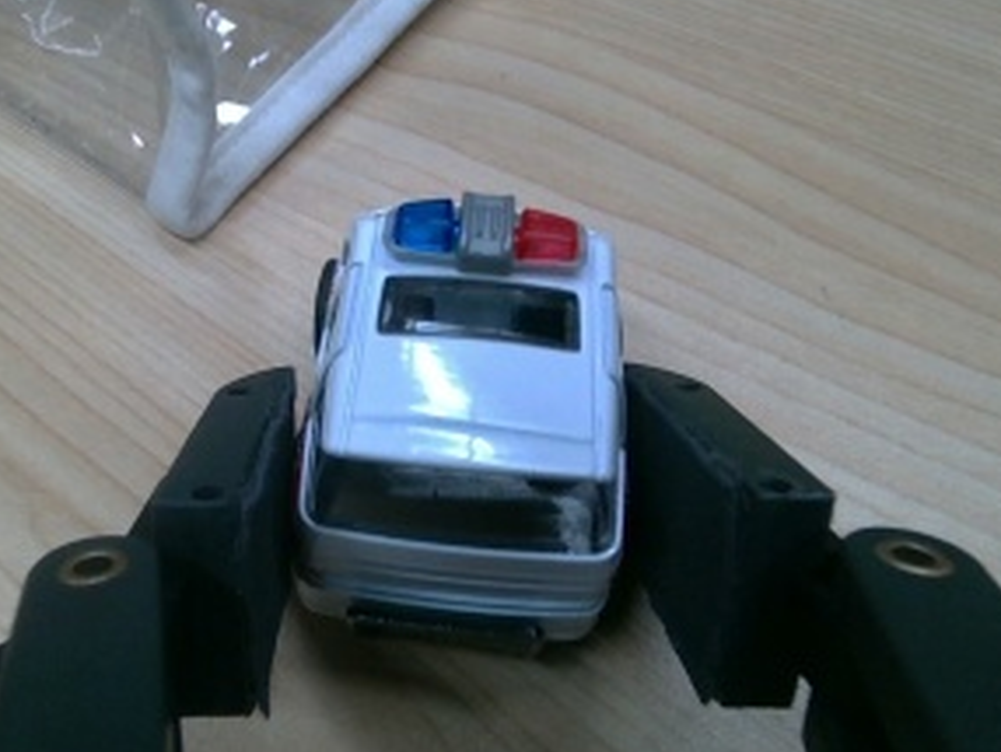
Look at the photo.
would the white toy police car near (467, 327) be more than 0.6 inches across
Return a boolean.

True

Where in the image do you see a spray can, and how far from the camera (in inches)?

Not in this picture

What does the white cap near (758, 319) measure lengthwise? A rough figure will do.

White cap not visible

